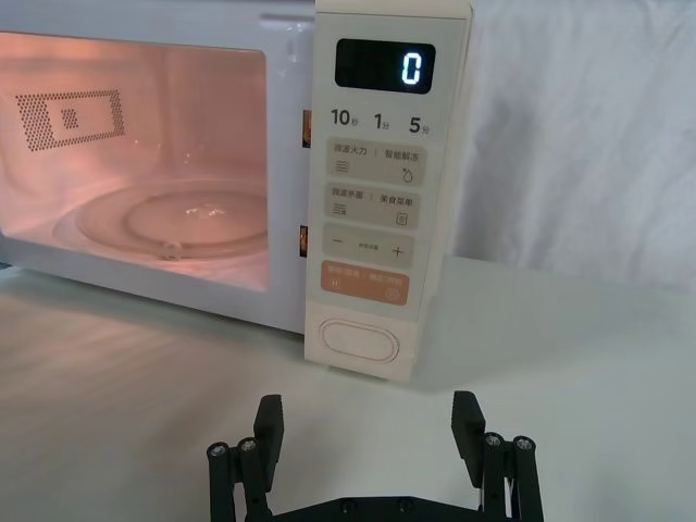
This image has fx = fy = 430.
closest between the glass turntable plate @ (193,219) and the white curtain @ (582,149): the glass turntable plate
